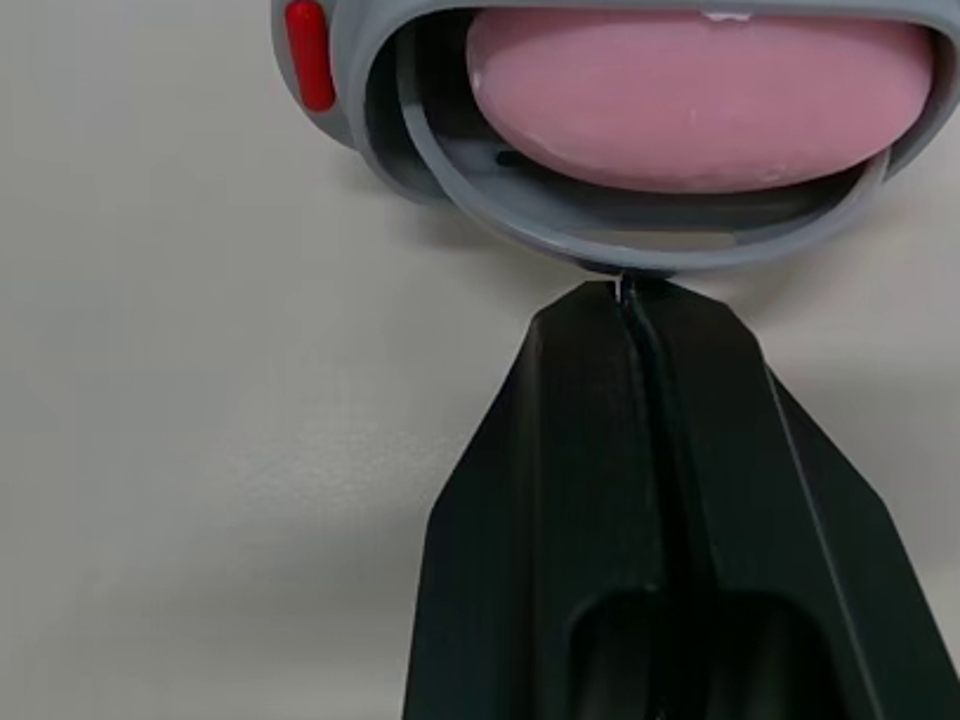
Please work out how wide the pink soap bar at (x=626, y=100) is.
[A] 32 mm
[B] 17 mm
[B] 17 mm
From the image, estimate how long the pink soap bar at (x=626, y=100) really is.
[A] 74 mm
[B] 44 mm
[B] 44 mm
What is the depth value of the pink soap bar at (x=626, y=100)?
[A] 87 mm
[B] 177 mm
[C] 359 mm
[A] 87 mm
